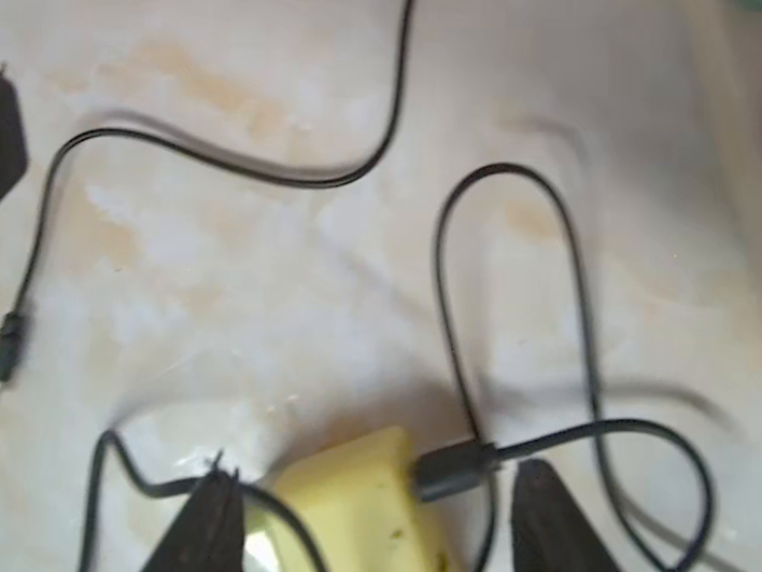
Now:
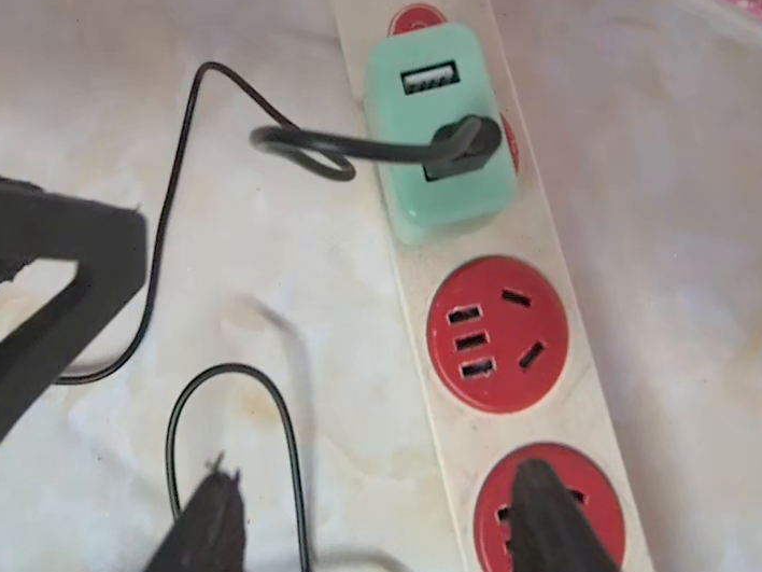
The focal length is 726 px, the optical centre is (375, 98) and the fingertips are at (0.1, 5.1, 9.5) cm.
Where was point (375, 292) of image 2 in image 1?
[669, 91]
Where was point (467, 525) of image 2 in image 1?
out of view
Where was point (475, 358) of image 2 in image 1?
out of view
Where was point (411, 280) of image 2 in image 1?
[750, 58]
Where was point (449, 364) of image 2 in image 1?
out of view
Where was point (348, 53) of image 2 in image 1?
out of view
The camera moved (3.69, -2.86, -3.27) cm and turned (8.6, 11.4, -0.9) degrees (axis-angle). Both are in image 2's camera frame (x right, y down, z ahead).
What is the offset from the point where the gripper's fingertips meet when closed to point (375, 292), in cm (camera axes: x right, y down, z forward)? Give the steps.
Match in image 1: (669, 91)
Lens distortion: small
Without the rotation = (669, 91) rotated by (-8.6, -11.4, 0.9) degrees = (513, 202)
Disparity in x = 513 - 375 = 138 px
Pixels from centre = 513 - 375 = 138 px
Depth = (focal length * move right - pixels from centre * move ahead) / disparity = (726 * 3.69 - 138 * (-3.27)) / 138 = (2678.94 - (-451.26)) / 138 = 3130.2 / 138 = 22.7 cm
Right of the camera ≈ 0.0 cm
Down from the camera ≈ 5.6 cm
From the fingertips = (right, down, depth) - fingertips = (0.0, 5.6, 22.7) - (0.1, 5.1, 9.5) = (-0.1, 0.5, 13.2) cm
Between the fingers? no
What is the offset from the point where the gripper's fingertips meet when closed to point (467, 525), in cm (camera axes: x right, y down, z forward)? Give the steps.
Match in image 1: out of view, so can't triangulate
Depth ≈ 18.3 cm
Right of the camera ≈ 2.3 cm
Down from the camera ≈ 10.0 cm
From the fingertips = (right, down, depth) - fingertips = (2.3, 10.0, 18.3) - (0.1, 5.1, 9.5) = (2.2, 4.9, 8.8) cm
Between the fingers? no
